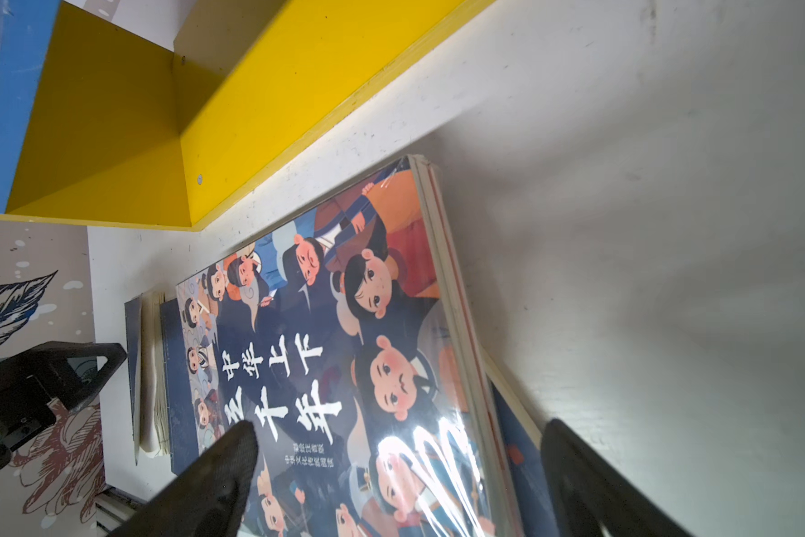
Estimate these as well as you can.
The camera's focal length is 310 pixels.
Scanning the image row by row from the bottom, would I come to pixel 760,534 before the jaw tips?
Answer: Yes.
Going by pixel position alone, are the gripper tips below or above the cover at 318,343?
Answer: The gripper tips appear below the cover at 318,343 in the photo.
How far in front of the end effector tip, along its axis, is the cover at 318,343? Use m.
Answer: I'd say 0.065 metres.
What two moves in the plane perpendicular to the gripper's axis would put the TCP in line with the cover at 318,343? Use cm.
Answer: It's 4.2 centimetres left and 2.3 centimetres down in the gripper's frame.
